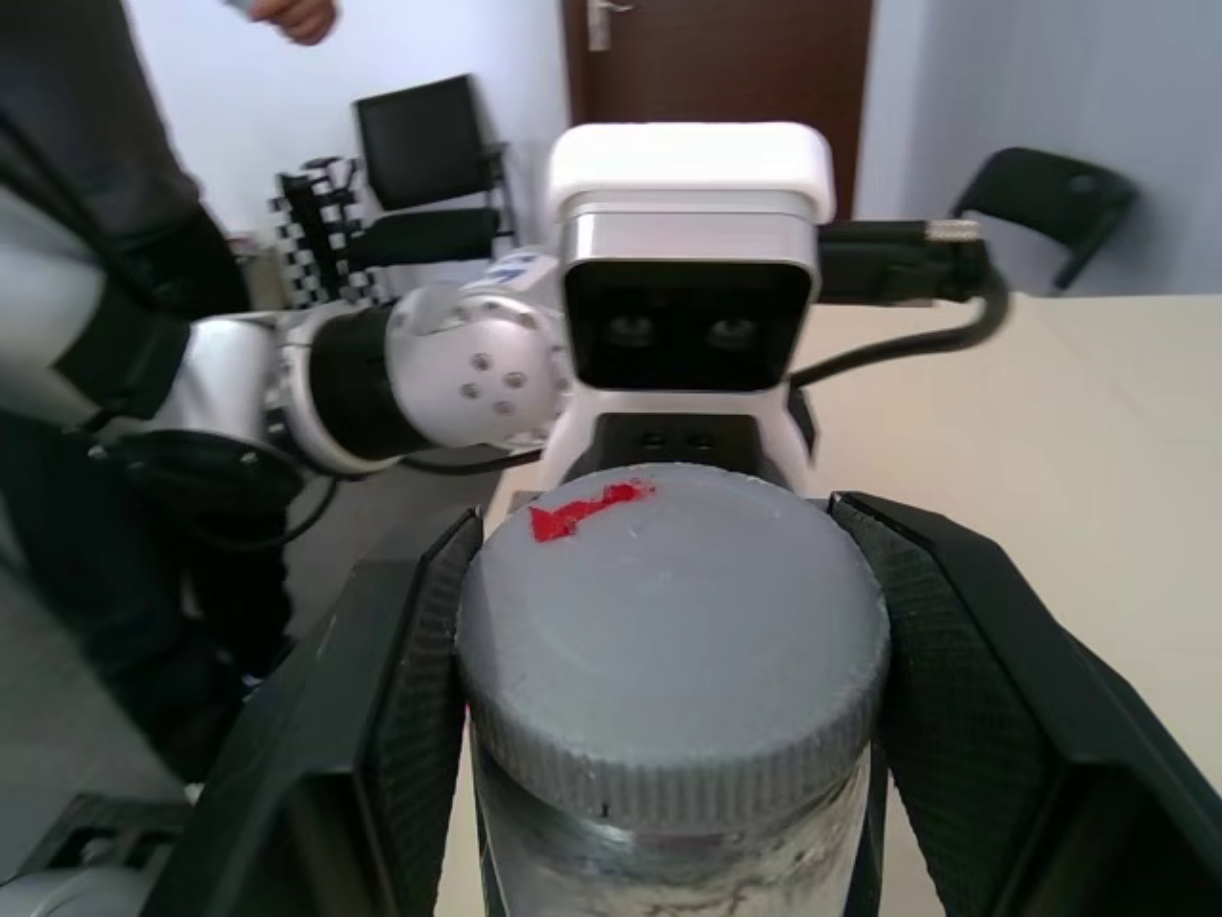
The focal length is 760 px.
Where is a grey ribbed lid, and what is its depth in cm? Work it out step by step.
Pixel: (673, 660)
Endpoints: (459, 647), (888, 647)
Apparent size = 888 - 459 = 429 px
True size ~ 4.4 cm
Distance from the camera = focal length * true size / apparent size = 760 * 4.4 / 429 = 7.8 cm
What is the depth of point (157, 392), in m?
0.271
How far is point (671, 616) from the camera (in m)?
0.079
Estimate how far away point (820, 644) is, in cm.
7.6
